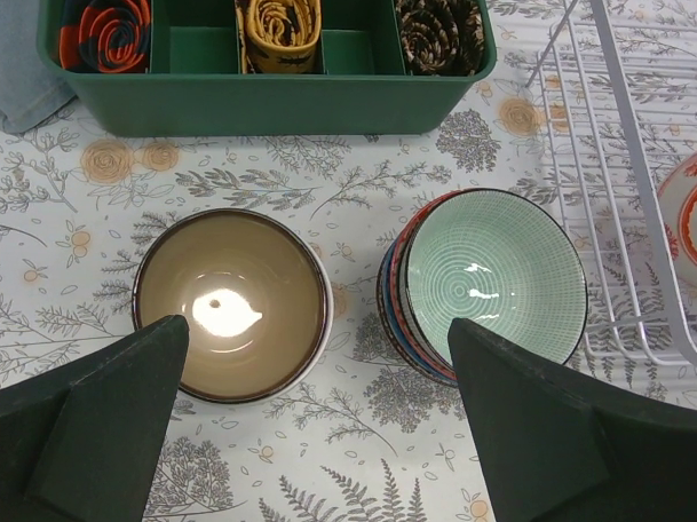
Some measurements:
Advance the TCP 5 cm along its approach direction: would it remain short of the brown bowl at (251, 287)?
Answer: yes
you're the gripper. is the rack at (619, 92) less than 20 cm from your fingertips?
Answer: no
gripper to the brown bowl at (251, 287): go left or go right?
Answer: left
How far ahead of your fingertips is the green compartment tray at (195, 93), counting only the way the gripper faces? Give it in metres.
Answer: 0.202 m
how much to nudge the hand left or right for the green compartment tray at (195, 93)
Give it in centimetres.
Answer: 8.5 cm left
